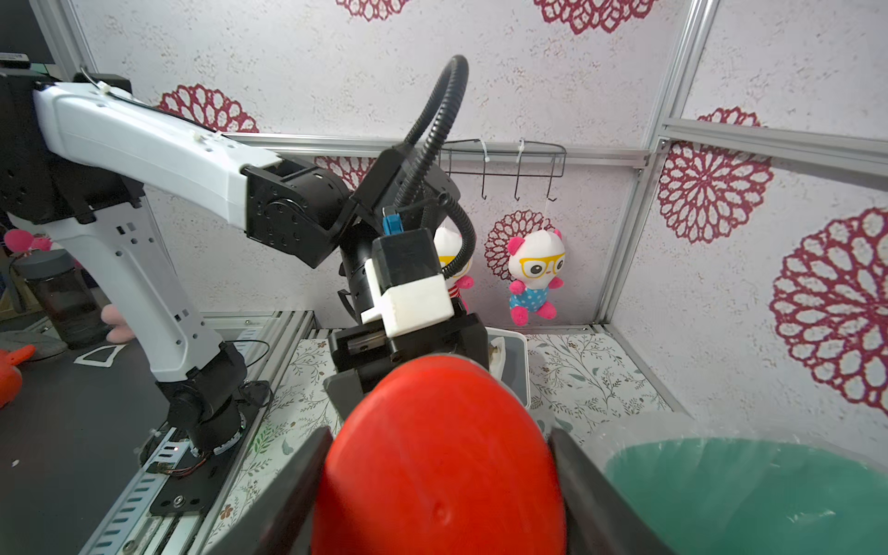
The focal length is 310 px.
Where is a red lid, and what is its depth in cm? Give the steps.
Location: (437, 456)
Edges: (327, 455), (551, 455)
Size in pixels = 551 - 327 = 224 px
True size: about 5.9 cm
Depth = focal length * true size / size in pixels = 310 * 5.9 / 224 = 8.2 cm
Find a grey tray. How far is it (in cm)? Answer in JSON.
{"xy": [512, 354], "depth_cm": 57.7}
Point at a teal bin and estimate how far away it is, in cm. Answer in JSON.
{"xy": [744, 490], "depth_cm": 21.6}
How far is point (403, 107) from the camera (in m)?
0.577
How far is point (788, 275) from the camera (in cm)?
42.0
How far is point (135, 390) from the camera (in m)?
0.544
